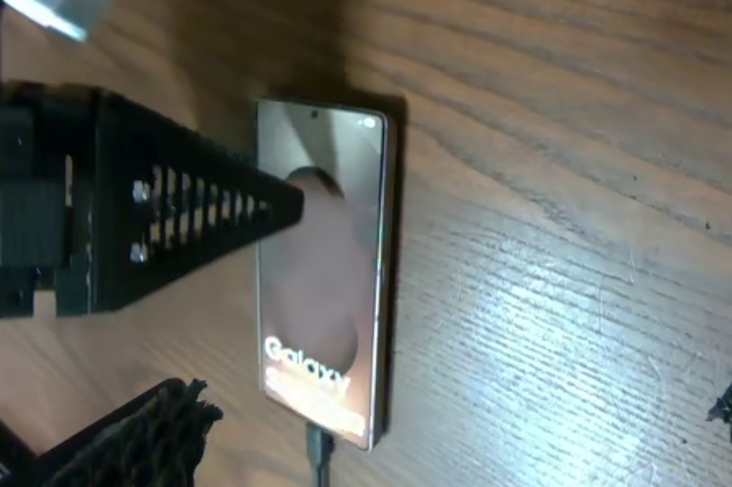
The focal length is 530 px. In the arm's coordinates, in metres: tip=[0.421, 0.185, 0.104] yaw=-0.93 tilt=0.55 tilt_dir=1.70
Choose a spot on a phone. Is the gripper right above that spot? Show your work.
Phone: at (324, 145)
Where the gripper would land: (594, 262)
Error right in the picture ≈ -0.112 m
Error up in the picture ≈ 0.040 m
Picture right, in the arm's axes = (cos(yaw), sin(yaw)) = (cos(-0.93), sin(-0.93)) = (0.598, -0.802)
Picture up, in the arm's axes = (-sin(yaw), cos(yaw)) = (0.802, 0.598)
Move = error right × picture right + error up × picture up = -0.112 × (0.598, -0.802) + 0.040 × (0.802, 0.598) = (-0.035, 0.114) m
Target = tip + move = (0.421, 0.185) + (-0.035, 0.114) = (0.386, 0.299) m
Distance to move = √((-0.035)² + 0.114²) = 0.119 m
Lined up (within 0.02 m)? 0.119 ≥ 0.02, so no
